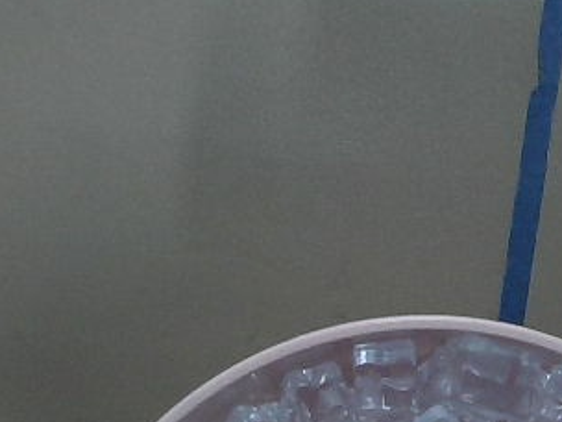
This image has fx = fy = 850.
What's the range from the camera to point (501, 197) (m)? 0.313m.
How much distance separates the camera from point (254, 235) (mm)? 321mm.
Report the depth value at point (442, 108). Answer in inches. 12.4in.
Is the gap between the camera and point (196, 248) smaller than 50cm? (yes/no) Yes.
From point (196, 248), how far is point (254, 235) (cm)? 2.2cm.
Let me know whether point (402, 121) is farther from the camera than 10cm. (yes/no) Yes.
